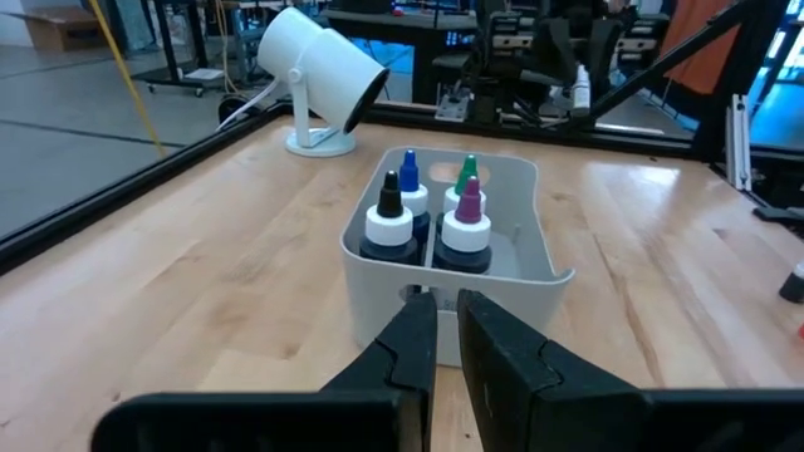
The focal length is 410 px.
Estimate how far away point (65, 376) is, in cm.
25.0
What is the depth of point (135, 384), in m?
0.248
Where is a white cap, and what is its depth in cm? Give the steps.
Pixel: (390, 231)
Edge pixels: (366, 225), (412, 225)
Size in the image = 412 − 366 = 46 px
Actual size ≈ 2.7 cm
Depth = focal length × actual size ÷ size in the image = 410 × 2.7 ÷ 46 = 24.1 cm
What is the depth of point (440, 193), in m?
0.411
